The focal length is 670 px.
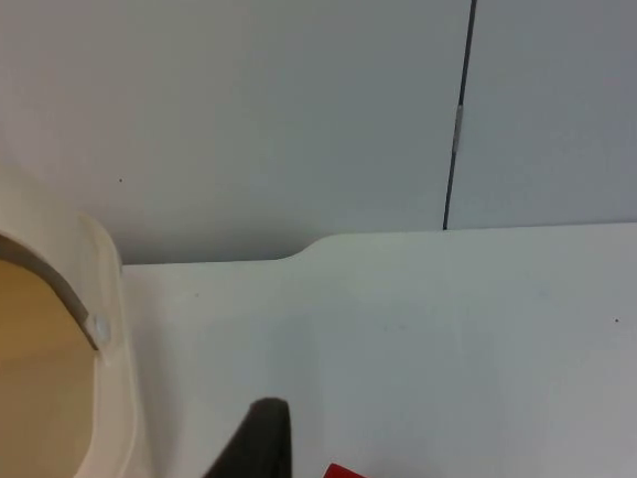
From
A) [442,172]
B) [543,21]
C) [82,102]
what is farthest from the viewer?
[442,172]

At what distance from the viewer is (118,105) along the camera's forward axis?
53.3cm

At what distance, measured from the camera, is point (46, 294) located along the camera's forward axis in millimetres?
351

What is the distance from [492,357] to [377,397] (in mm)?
100

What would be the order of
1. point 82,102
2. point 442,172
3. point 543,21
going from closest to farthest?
point 543,21 < point 82,102 < point 442,172

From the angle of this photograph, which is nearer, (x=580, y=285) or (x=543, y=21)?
(x=543, y=21)

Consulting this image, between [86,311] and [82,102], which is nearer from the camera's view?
[86,311]

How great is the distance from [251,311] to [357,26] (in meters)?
0.252

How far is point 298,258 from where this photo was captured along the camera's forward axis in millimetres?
627

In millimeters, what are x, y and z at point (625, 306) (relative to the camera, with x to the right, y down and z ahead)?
(257, 57, 565)

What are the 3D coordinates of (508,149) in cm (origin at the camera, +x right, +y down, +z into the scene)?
(15.8, -7.5, 56.4)

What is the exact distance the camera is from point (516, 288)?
58.6 centimetres

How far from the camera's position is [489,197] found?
0.608m

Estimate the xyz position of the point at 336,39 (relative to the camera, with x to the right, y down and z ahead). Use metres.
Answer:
(0.013, -0.143, 0.487)

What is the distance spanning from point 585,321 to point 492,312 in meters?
0.075

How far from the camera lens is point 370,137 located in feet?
1.821

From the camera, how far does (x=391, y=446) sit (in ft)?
1.609

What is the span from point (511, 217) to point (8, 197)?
437mm

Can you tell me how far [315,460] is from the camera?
48.7 centimetres

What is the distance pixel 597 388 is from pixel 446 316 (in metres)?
0.128

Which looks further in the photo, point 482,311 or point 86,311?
point 482,311

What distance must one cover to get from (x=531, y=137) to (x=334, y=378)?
25.4 cm

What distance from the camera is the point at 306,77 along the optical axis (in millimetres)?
513
